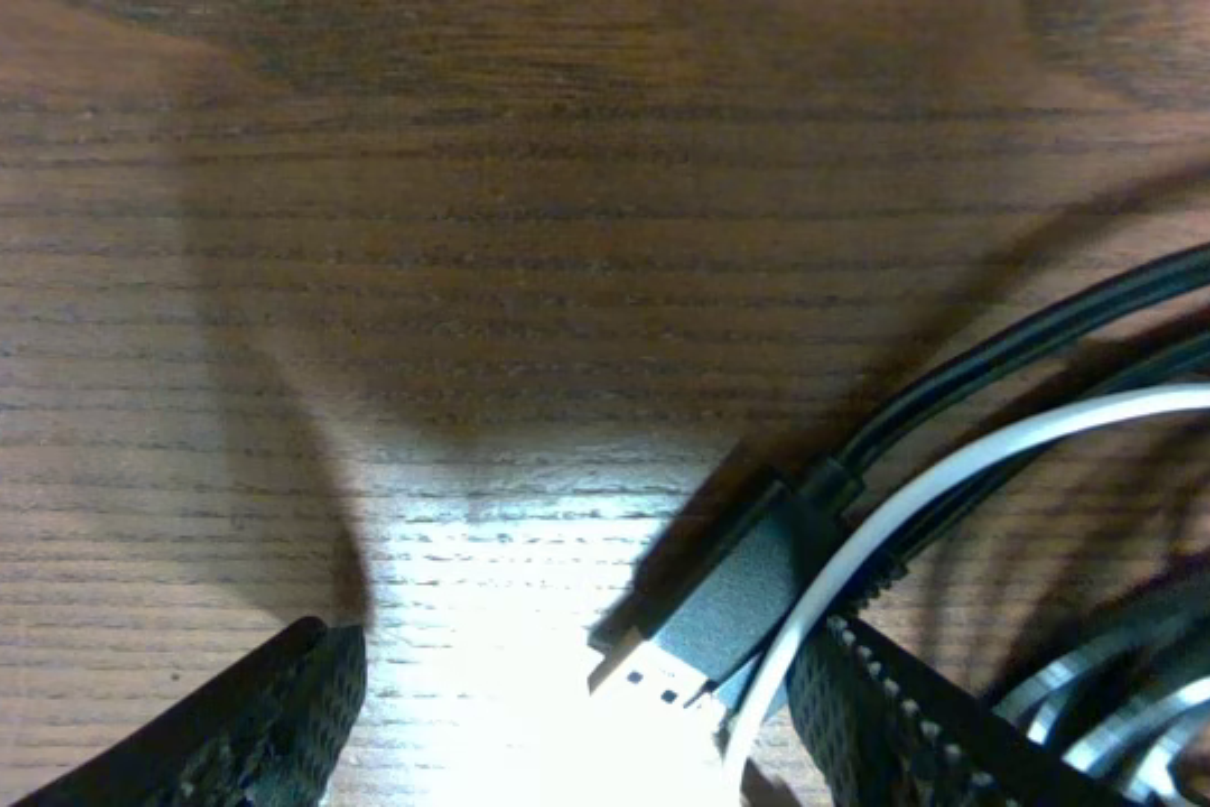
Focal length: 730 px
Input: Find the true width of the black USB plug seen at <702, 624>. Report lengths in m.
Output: Best guess: 0.014 m.
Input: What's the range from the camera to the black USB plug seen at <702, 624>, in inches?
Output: About 3.7 in from the camera.
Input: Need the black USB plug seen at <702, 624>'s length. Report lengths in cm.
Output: 4.0 cm, roughly.
